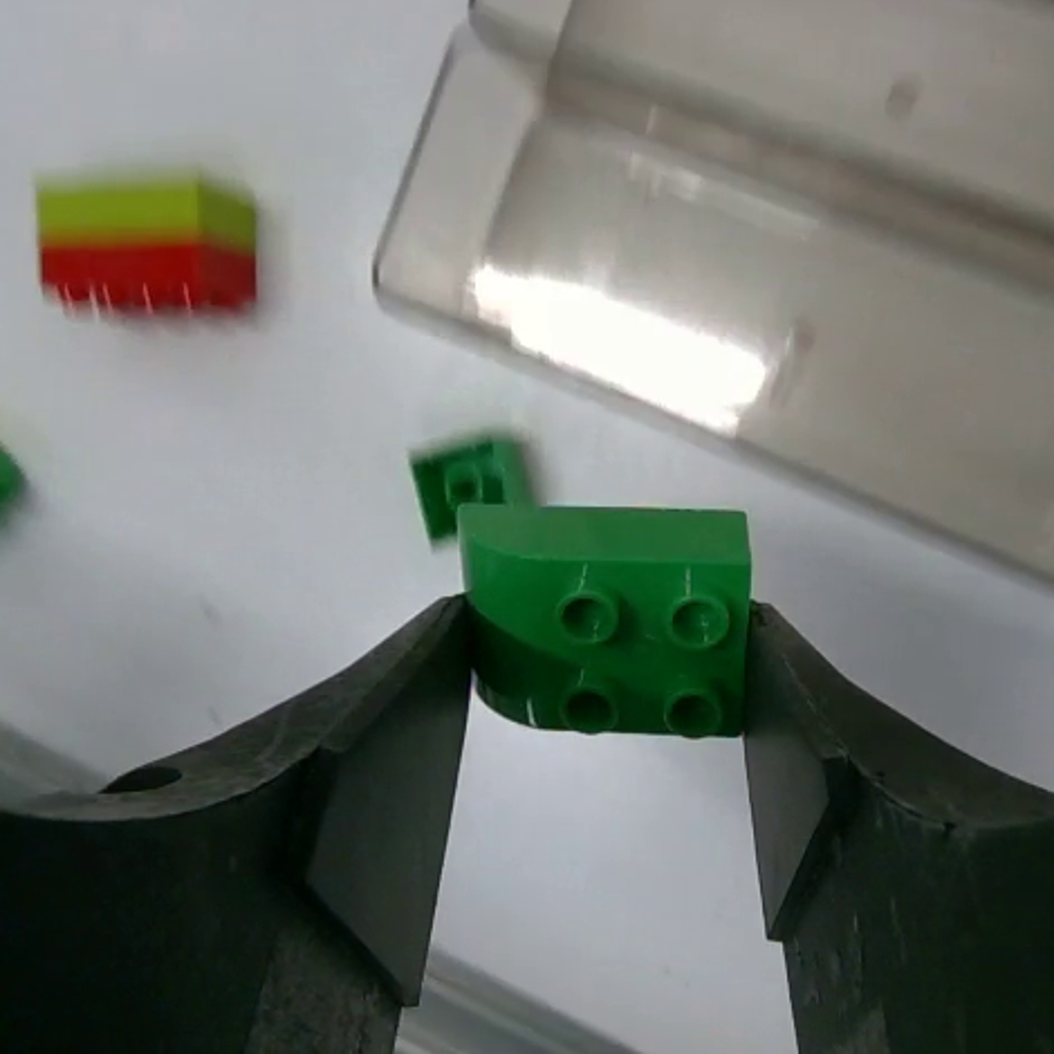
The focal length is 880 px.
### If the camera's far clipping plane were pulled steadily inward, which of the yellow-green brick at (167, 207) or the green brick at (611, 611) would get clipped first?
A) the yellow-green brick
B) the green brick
A

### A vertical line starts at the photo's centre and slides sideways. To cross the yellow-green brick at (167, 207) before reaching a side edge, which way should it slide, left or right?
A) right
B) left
B

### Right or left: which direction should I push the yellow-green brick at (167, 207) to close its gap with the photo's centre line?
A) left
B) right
B

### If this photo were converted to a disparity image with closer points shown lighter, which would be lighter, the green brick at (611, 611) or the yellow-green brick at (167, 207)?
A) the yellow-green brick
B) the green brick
B

